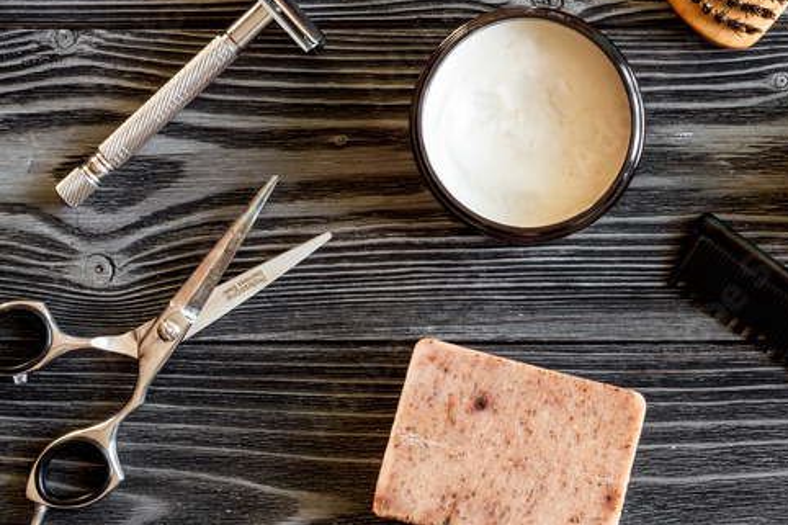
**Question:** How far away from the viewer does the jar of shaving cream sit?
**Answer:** 49.2 cm

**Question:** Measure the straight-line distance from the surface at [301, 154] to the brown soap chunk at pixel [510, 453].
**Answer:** 12.1 cm

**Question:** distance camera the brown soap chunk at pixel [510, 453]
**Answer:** 49.1 cm

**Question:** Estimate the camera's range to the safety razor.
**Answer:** 49.7 cm

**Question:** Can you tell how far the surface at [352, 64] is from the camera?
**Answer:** 50.8 cm

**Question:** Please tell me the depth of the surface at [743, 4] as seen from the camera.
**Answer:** 49.3 cm

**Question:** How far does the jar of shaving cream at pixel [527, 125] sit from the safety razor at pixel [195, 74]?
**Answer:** 10.9 cm

